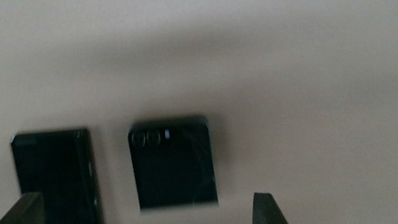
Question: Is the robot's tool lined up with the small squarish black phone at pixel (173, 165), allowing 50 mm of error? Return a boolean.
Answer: True

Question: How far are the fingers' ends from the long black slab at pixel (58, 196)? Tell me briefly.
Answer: roughly 198 mm

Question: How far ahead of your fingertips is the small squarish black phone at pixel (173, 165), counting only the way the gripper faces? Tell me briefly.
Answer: Something like 145 mm.

